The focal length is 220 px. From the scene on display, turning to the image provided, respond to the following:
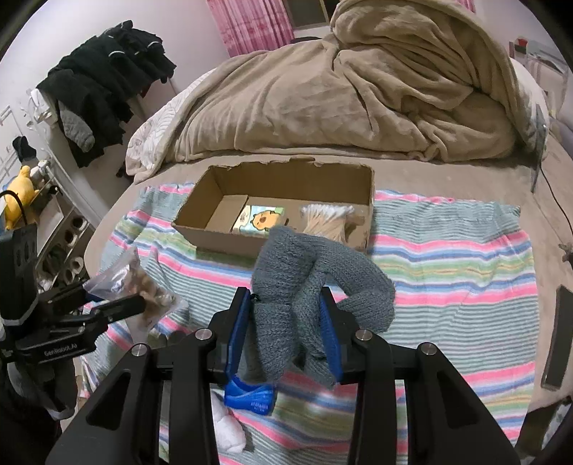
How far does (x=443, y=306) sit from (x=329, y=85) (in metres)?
0.428

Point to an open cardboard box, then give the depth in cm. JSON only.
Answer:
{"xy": [221, 236], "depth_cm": 25.1}

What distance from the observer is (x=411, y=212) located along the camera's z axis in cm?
27.2

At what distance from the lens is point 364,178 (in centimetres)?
26.4

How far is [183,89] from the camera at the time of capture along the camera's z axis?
172.5 cm

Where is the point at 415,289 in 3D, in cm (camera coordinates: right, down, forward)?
(13.8, 6.1, 20.3)

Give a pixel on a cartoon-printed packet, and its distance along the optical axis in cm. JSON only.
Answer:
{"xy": [261, 220], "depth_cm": 29.3}

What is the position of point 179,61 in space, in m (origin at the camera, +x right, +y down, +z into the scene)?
(-1.091, -1.765, 1.563)

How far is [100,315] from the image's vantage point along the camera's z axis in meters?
0.123

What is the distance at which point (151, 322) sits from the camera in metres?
0.182

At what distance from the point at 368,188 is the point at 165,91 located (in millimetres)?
2059

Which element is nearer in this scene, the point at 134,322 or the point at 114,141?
the point at 134,322

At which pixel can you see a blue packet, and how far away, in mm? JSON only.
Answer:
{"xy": [250, 393], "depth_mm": 191}

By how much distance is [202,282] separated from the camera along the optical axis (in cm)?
28.9

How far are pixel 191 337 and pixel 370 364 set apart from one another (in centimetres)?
6.5

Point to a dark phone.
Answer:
(558, 340)

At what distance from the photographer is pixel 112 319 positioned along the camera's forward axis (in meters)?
0.133

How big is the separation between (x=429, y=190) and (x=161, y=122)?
2.710 feet

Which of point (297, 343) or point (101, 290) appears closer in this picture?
point (297, 343)

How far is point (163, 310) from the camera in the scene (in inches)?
7.46

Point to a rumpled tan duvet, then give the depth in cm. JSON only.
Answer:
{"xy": [358, 92], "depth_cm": 36.8}

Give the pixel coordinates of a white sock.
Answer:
[228,427]

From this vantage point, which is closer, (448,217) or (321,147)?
(448,217)
